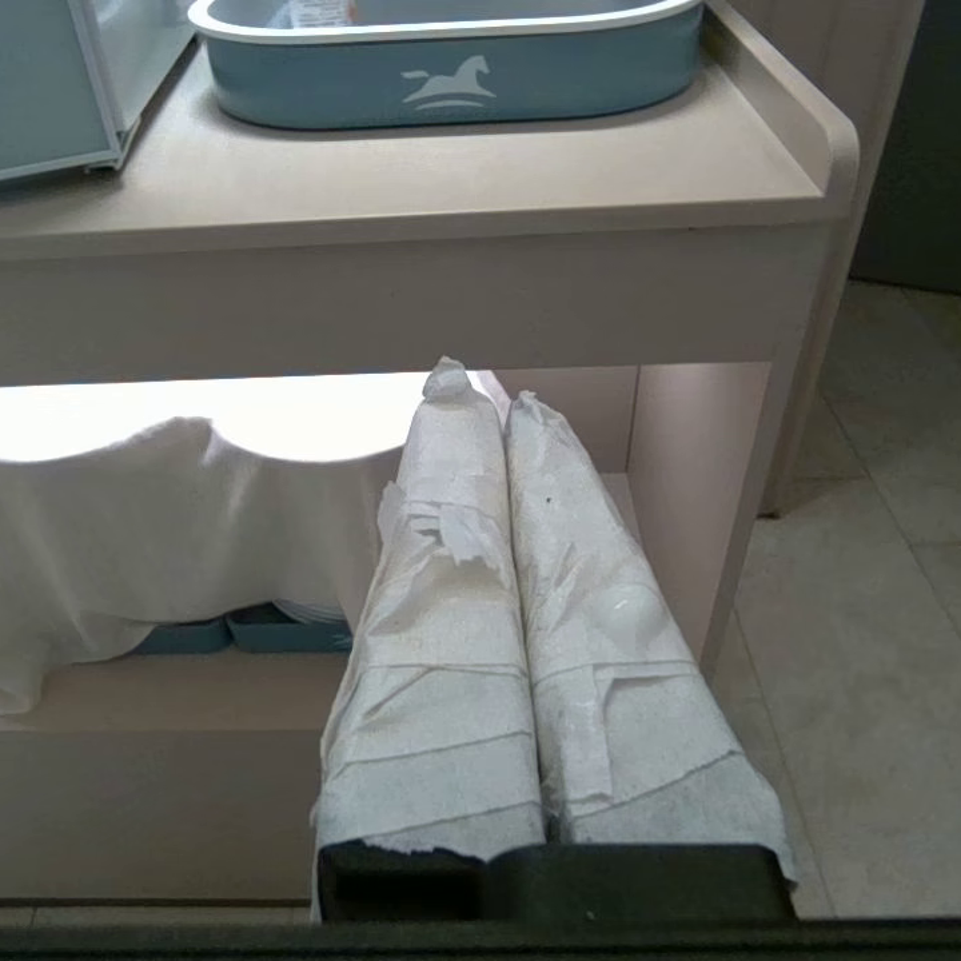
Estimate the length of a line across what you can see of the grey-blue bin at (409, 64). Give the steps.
Real size ≈ 31.4 cm
Endpoints: (211, 64), (698, 64)
Size in the image = 698 - 211 = 487 px
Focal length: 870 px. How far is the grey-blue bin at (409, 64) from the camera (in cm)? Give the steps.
Distance from the camera = focal length * real size / size in the image = 870 * 31.4 / 487 = 56.1 cm
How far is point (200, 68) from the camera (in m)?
0.647
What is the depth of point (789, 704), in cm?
122.5
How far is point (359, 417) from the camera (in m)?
0.719
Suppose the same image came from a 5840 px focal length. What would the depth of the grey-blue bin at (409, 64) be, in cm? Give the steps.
Distance from the camera = focal length * real size / size in the image = 5840 * 31.4 / 487 = 376.5 cm
